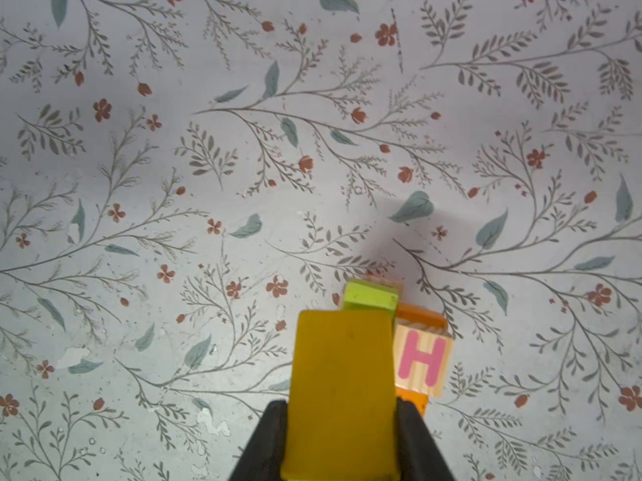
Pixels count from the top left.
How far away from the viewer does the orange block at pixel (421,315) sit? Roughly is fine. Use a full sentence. Seen from the camera, the orange block at pixel (421,315) lies at a depth of 7 in.
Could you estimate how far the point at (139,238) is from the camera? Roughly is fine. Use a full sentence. The estimated depth of the point at (139,238) from the camera is 11 in.
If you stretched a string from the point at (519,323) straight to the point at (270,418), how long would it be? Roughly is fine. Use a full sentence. The distance from the point at (519,323) to the point at (270,418) is 9 in.
